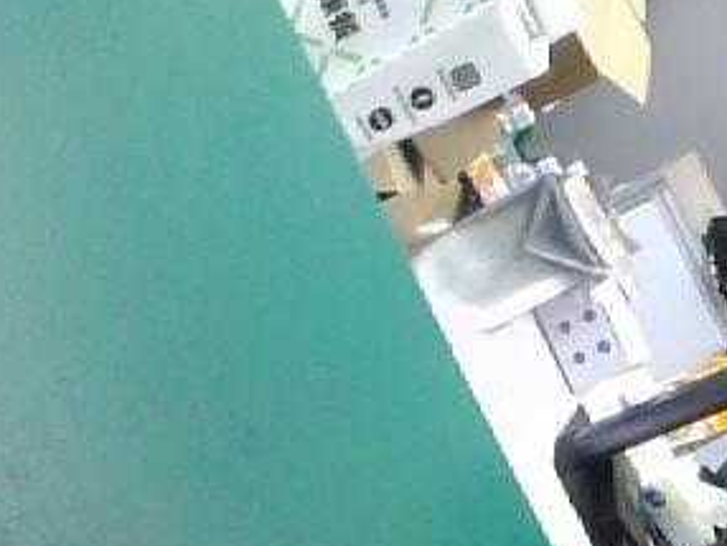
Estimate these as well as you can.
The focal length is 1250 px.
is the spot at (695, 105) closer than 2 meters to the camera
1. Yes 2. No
2
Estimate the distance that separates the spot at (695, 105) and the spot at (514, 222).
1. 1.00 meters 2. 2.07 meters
2
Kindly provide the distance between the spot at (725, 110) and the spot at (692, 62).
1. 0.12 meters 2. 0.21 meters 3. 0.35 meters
1
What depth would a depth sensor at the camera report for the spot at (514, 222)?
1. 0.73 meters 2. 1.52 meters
1
